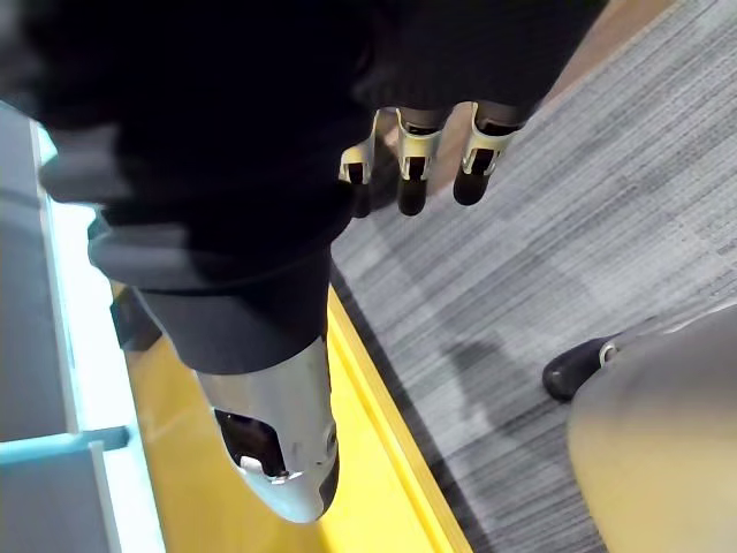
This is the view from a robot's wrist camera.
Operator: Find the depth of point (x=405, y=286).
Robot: roughly 68.4 cm
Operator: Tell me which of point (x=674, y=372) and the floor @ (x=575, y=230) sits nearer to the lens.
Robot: point (x=674, y=372)
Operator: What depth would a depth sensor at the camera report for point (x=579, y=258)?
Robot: roughly 54.3 cm
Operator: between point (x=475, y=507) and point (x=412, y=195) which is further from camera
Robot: point (x=475, y=507)
